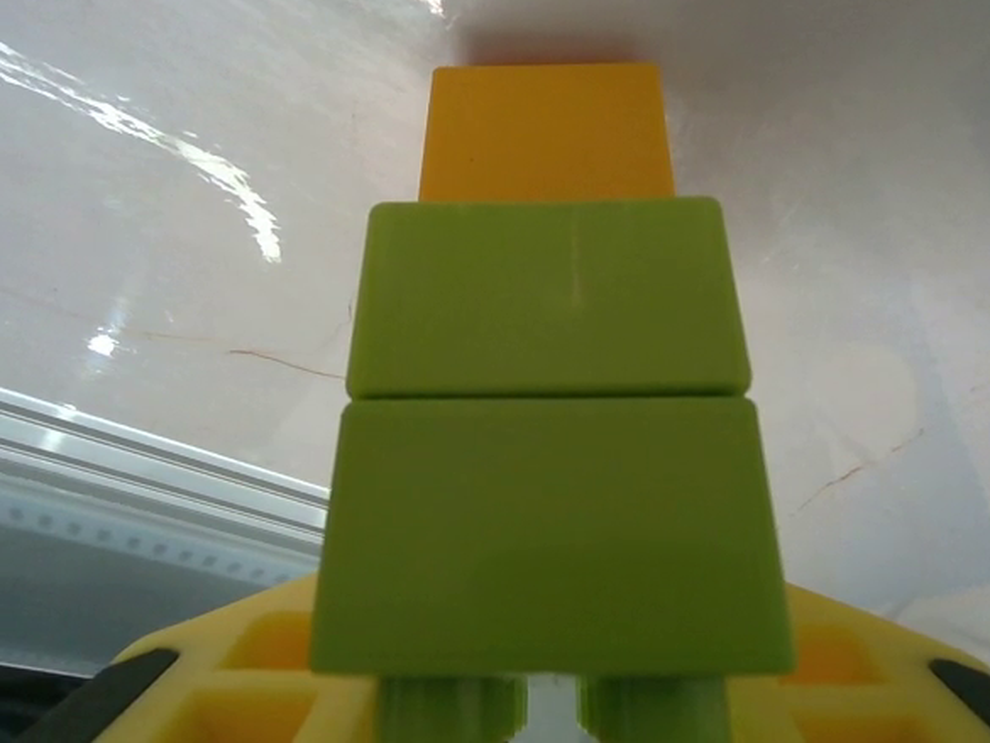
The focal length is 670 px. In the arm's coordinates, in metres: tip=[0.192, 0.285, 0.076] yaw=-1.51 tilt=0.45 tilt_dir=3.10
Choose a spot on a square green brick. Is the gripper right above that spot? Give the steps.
Square green brick: at (603, 298)
Where the gripper would land: (563, 261)
Gap right in the image ≈ 0.004 m
Gap up in the image ≈ 0.047 m, after correcting for the viewing angle (in raw pixels, the point is below the landing spot)
Image right, in the arm's axes = (cos(yaw), sin(yaw)) = (cos(-1.51), sin(-1.51)) = (0.061, -0.998)
Image up, in the arm's axes = (-sin(yaw), cos(yaw)) = (0.998, 0.061)
Move = gap right × image right + gap up × image up = 0.004 × (0.061, -0.998) + 0.047 × (0.998, 0.061) = (0.047, -0.001) m
New position = tip + move = (0.192, 0.285) + (0.047, -0.001) = (0.239, 0.284) m
Distance to move = √(0.047² + (-0.001)²) = 0.047 m
Lined up (within 0.02 m)? 0.047 ≥ 0.02, so no
